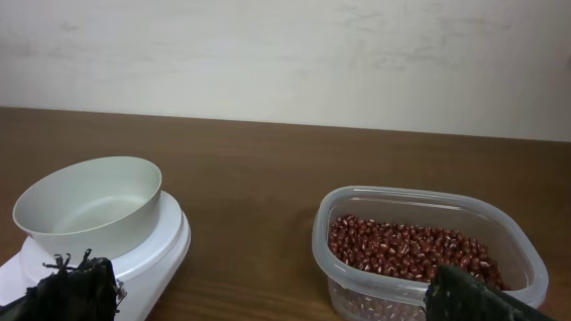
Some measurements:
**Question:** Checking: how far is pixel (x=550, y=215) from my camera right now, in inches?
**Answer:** 15.6 inches or so.

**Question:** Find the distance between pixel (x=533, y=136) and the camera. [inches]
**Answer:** Somewhere near 22.6 inches.

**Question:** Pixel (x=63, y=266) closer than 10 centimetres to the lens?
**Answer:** no

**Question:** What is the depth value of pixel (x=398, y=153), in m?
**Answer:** Estimated at 0.529 metres.

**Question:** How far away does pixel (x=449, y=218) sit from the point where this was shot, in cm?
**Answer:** The camera is 30.1 centimetres from pixel (x=449, y=218).

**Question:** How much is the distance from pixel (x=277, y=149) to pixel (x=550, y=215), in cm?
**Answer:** 36.7 centimetres or so.

